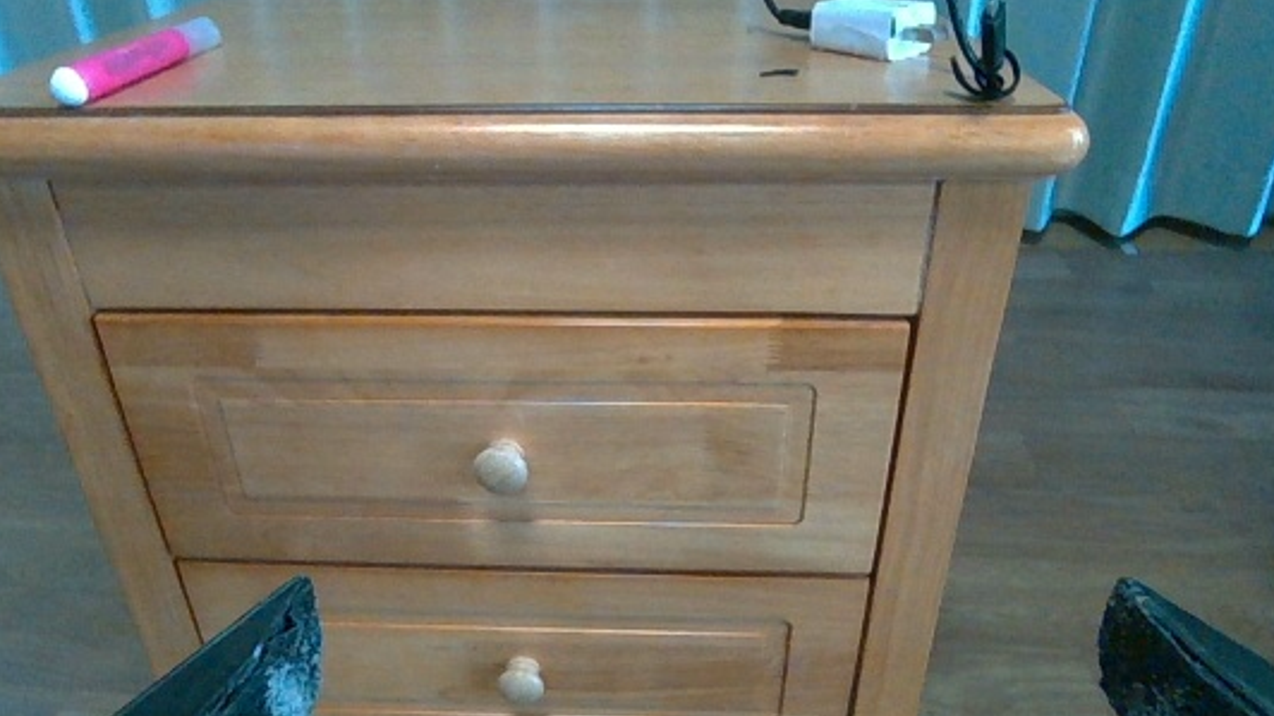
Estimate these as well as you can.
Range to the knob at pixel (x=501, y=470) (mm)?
449 millimetres

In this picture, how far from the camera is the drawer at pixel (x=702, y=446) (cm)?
45.5 centimetres

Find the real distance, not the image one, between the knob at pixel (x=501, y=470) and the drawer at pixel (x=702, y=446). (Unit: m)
0.096 metres

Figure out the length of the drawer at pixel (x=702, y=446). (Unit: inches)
14.5 inches

